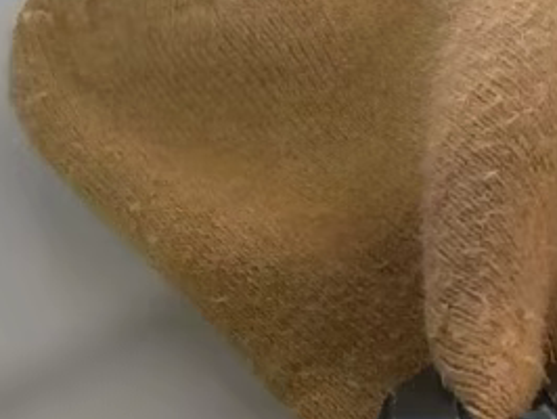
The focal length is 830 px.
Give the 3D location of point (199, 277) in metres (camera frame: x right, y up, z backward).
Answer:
(-0.009, -0.009, -0.104)

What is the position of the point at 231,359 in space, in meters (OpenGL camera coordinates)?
(-0.006, -0.019, -0.102)

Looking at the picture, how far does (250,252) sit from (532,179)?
36 mm

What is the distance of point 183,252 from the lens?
10.5 centimetres

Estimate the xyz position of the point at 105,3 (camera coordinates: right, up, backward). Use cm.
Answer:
(-2.3, 2.8, -12.2)

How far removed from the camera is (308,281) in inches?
3.99

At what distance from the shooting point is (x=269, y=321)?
0.10 m

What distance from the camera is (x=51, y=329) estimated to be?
0.11 metres

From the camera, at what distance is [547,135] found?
89mm

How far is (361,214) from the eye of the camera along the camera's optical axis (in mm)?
105

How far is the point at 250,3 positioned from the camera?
4.62 inches

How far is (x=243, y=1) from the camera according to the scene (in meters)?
0.12

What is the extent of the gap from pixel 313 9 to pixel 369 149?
0.02 metres

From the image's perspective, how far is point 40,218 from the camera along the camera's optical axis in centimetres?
12.2
